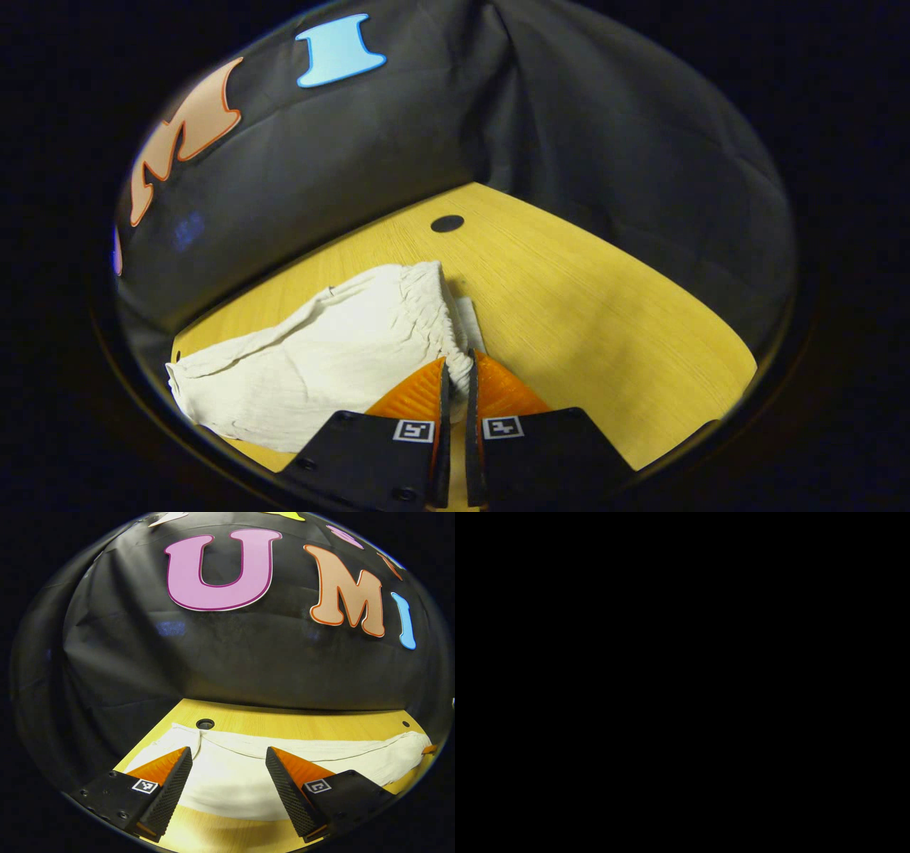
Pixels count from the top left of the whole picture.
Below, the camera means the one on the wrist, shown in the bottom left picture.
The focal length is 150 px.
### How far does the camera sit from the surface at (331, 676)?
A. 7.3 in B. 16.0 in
B.

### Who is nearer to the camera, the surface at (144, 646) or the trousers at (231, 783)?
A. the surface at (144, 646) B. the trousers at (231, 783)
B.

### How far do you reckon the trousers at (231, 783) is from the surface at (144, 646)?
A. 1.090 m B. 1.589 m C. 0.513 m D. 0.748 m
C.

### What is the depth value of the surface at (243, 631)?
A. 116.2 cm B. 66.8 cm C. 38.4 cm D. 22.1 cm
C.

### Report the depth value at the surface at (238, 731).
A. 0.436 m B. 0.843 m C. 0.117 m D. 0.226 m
A.

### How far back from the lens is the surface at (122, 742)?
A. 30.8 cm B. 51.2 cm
B.

